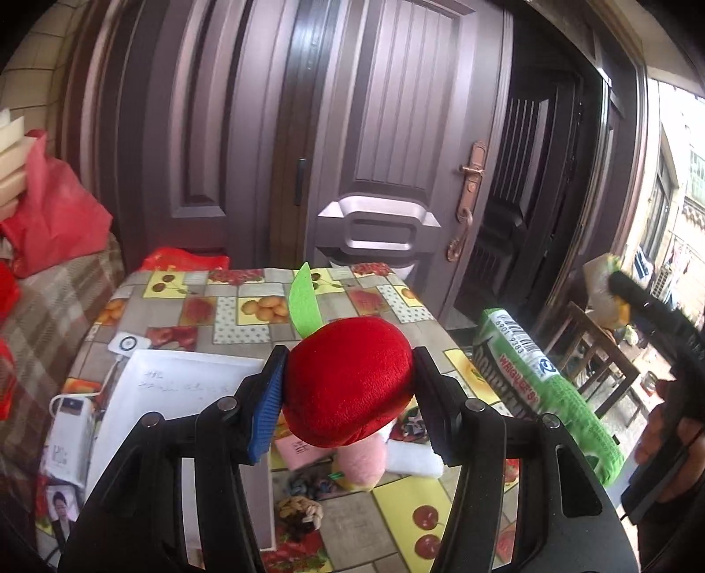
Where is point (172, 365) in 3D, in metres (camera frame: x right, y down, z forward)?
(-0.306, 0.135, 0.387)

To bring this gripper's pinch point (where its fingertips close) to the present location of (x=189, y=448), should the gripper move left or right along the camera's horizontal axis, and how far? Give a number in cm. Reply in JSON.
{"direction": "left", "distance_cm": 4.6}

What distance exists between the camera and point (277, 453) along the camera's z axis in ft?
1.054

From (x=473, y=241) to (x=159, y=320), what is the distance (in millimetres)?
1229

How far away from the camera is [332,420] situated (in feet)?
0.287

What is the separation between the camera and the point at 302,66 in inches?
21.91

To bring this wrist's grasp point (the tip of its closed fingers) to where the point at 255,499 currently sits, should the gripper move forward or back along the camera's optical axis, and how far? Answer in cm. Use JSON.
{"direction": "forward", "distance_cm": 11.6}

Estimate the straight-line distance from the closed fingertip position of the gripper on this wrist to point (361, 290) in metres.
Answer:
0.589

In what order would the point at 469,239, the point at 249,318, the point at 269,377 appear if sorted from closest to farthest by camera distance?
the point at 269,377 < the point at 249,318 < the point at 469,239

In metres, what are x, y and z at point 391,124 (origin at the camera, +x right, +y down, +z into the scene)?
(0.153, -0.575, 0.825)

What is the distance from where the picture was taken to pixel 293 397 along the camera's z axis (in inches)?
3.69

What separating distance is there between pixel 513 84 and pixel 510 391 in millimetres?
1961

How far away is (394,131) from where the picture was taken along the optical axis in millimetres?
840

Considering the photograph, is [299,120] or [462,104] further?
[462,104]

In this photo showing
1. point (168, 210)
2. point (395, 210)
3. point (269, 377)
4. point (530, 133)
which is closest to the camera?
point (269, 377)

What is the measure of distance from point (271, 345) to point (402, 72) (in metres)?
0.962

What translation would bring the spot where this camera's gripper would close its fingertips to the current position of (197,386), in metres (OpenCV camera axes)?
(-0.252, 0.130, 0.250)

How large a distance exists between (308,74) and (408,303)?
0.694m

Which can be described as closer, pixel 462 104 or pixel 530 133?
pixel 462 104

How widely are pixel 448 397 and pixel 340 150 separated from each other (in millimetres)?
924

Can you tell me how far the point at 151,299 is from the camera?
0.530 m

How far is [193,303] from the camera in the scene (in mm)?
559

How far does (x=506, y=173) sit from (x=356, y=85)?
53.82 inches

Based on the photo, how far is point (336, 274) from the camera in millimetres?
779

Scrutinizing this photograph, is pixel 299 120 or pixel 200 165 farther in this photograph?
pixel 200 165

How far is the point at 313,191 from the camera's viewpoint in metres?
0.906

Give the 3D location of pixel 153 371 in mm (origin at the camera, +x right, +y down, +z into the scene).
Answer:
(-345, 148, 374)
